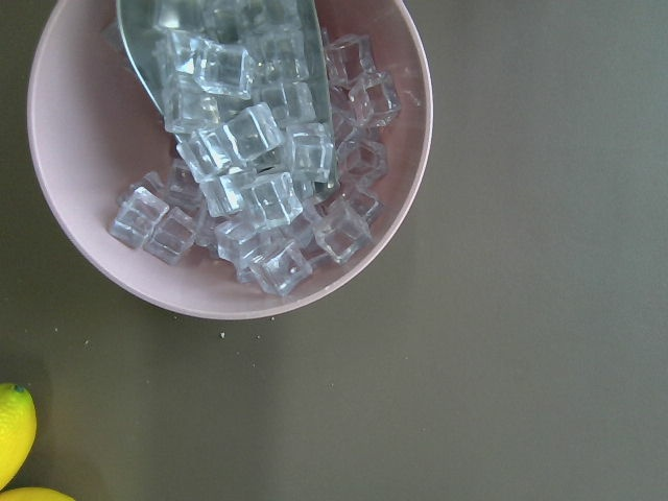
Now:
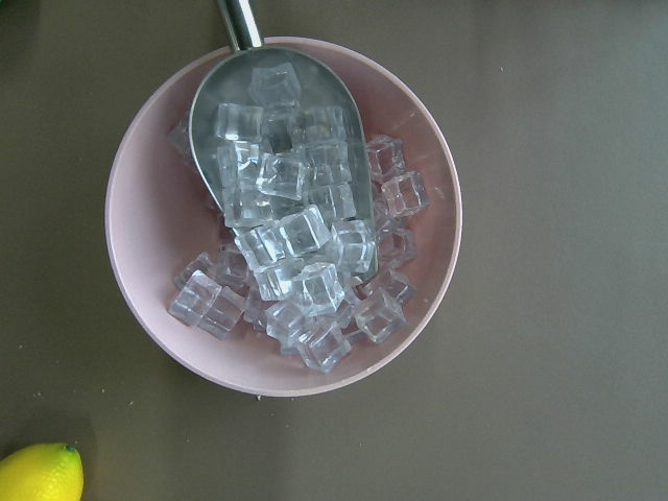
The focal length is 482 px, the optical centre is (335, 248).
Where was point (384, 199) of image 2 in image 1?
[352, 108]
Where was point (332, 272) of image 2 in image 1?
[286, 181]
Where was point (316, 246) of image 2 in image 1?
[266, 150]
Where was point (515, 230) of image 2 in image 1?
[500, 148]
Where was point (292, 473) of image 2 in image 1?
[260, 414]
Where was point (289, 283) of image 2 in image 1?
[239, 195]
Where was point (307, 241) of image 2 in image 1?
[257, 146]
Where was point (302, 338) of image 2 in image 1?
[256, 259]
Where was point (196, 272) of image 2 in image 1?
[140, 189]
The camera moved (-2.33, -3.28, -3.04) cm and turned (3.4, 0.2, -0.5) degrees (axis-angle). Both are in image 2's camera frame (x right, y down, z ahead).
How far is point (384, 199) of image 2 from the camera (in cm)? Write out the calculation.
In image 1: (352, 108)
Lens distortion: small
With the camera's turn undone = (352, 108) rotated by (-3.4, -0.2, 0.5) degrees = (351, 139)
Disparity in y = 139 - 199 = -60 px
Pixels from centre = 139 - 248 = -109 px
Depth = (focal length * move down - pixels from centre * move ahead) / disparity = (482 * (-3.28) - (-109) * (-3.04)) / (-60) = (-1580.96 - 331.36) / (-60) = -1912.32 / (-60) = 31.9 cm
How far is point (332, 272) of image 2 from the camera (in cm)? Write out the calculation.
In image 1: (286, 181)
Lens distortion: small
With the camera's turn undone = (286, 181) rotated by (-3.4, -0.2, 0.5) degrees = (285, 210)
Disparity in y = 210 - 272 = -62 px
Pixels from centre = 210 - 248 = -38 px
Depth = (focal length * move down - pixels from centre * move ahead) / disparity = (482 * (-3.28) - (-38) * (-3.04)) / (-62) = (-1580.96 - 115.52) / (-62) = -1696.48 / (-62) = 27.4 cm
